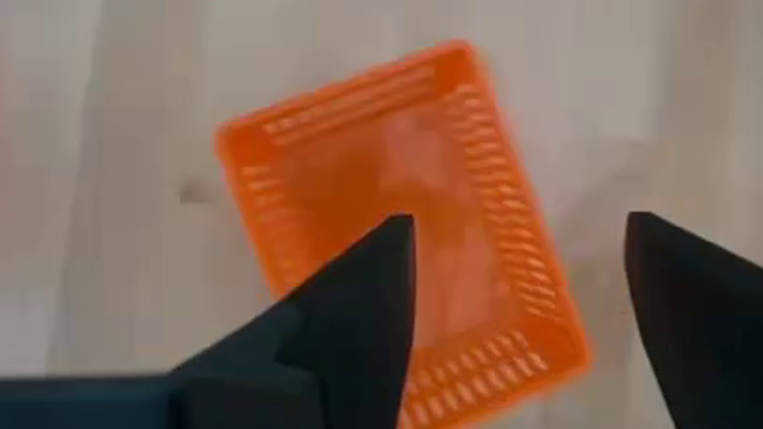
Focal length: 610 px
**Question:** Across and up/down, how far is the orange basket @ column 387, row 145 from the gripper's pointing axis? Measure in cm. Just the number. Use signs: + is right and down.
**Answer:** [-4.8, 5.2]

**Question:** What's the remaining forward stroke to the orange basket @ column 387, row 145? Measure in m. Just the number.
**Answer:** 0.184

